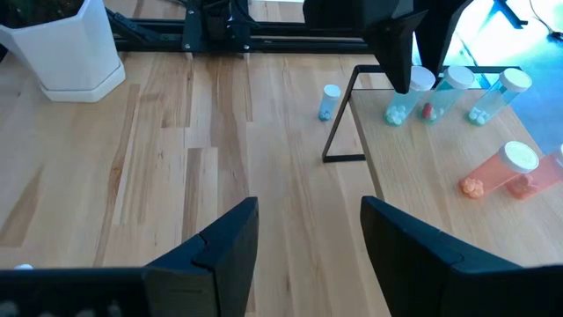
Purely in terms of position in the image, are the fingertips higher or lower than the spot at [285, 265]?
higher
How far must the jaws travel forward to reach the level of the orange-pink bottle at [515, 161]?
4.1 inches
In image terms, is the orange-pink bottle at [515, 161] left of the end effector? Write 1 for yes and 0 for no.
0
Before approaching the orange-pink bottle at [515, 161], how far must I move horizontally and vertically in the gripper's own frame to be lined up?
6.4 inches to the right, 0.9 inches down
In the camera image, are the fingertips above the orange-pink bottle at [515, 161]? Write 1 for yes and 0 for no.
0
